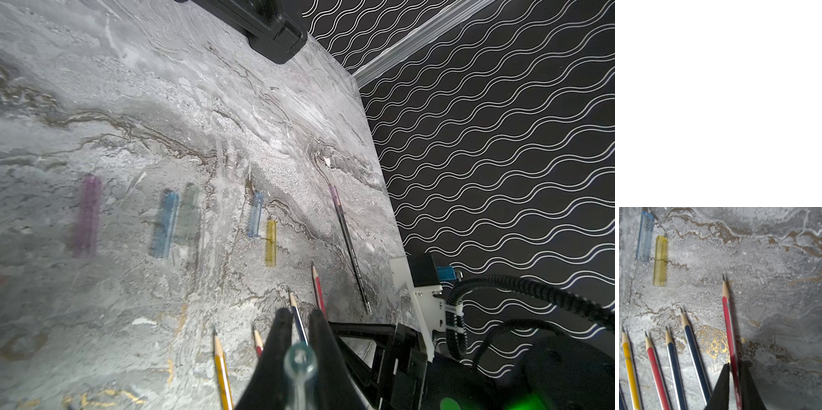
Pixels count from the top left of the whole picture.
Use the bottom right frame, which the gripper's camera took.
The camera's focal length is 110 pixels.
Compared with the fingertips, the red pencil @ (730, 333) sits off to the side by 0.6 centimeters left.
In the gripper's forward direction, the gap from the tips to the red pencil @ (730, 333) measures 1.6 centimeters.
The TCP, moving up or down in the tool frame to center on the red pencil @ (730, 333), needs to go 2.4 centimeters up.
